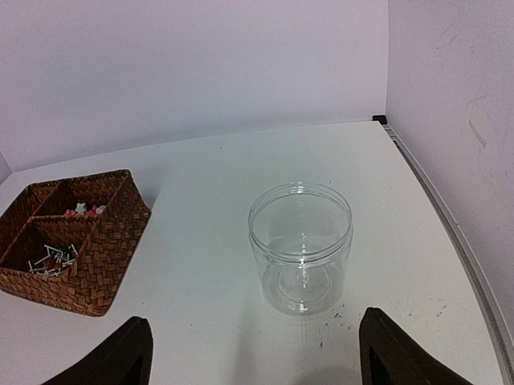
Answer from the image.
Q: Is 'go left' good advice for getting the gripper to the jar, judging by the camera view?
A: no
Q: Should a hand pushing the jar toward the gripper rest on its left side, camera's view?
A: no
